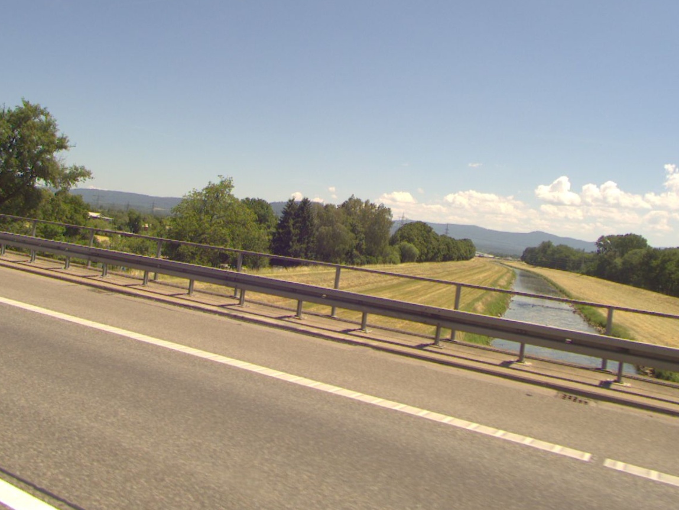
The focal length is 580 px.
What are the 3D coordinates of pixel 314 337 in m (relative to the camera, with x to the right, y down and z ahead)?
(-0.44, 1.32, 9.73)

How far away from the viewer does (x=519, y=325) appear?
29.3 feet

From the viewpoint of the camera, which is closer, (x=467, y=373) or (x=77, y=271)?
(x=467, y=373)

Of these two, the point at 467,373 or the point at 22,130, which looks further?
the point at 22,130

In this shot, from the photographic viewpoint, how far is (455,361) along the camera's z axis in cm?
893

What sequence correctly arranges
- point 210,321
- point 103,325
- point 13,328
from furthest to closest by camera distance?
point 210,321, point 103,325, point 13,328

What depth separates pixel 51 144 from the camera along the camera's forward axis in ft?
177

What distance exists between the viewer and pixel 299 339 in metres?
9.44

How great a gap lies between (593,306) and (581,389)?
1.95 meters

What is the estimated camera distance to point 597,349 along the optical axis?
27.9 feet

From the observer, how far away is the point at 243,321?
10360mm

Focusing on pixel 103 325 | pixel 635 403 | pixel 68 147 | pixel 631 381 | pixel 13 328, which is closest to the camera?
pixel 13 328

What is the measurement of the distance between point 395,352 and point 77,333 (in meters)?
4.67

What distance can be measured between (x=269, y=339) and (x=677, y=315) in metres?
6.08

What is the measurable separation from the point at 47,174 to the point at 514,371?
190ft

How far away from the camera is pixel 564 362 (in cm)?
986

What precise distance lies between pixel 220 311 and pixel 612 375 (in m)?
6.55

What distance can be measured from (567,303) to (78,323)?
7602 mm

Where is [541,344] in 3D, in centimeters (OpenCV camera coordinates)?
(293, 125, 882)

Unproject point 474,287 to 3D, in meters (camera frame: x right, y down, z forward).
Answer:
(2.33, 0.55, 10.43)

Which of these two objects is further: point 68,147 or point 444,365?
point 68,147

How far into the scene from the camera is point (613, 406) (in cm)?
778

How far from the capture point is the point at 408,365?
28.0 ft
